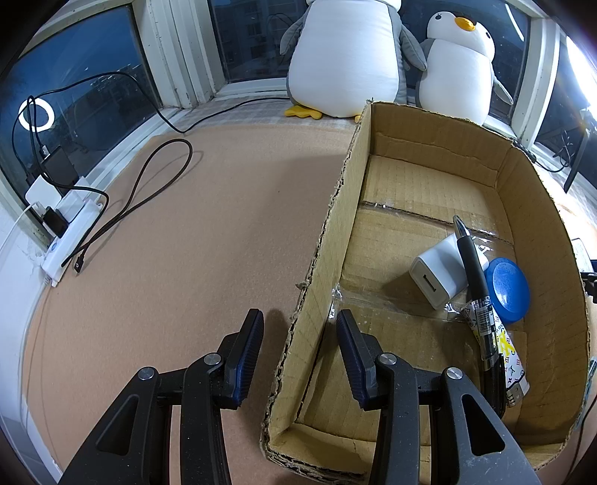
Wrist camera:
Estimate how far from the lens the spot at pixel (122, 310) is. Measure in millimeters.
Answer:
approximately 151 mm
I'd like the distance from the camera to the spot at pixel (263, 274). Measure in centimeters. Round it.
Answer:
approximately 16 cm
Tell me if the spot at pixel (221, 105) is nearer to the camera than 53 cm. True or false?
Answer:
true
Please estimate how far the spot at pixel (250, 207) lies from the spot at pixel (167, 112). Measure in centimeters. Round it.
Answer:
approximately 41 cm
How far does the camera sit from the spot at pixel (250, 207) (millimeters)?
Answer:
approximately 196 mm
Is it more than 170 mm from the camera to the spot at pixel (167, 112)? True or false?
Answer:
true
